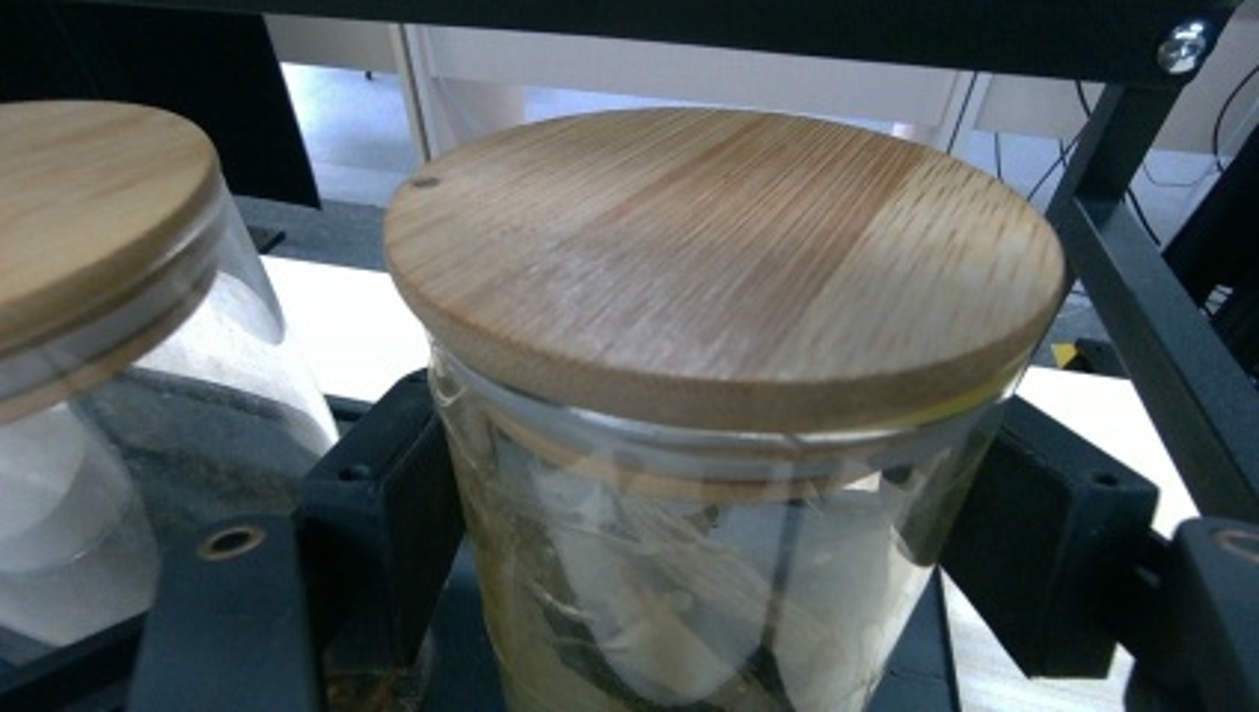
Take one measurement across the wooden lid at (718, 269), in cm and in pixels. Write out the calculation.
Actual size: about 6.2 cm
Edges: (388, 253), (1061, 287)
Size in pixels = sqrt((1061 - 388)^2 + (287 - 253)^2) = 674 px
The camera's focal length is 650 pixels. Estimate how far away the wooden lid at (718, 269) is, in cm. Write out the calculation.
Depth = focal length * actual size / size in pixels = 650 * 6.2 / 674 = 6.0 cm
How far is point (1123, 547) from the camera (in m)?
0.069
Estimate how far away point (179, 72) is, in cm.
113.7
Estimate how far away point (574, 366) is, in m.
0.049
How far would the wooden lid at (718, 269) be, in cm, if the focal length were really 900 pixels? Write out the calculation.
Depth = focal length * actual size / size in pixels = 900 * 6.2 / 674 = 8.3 cm
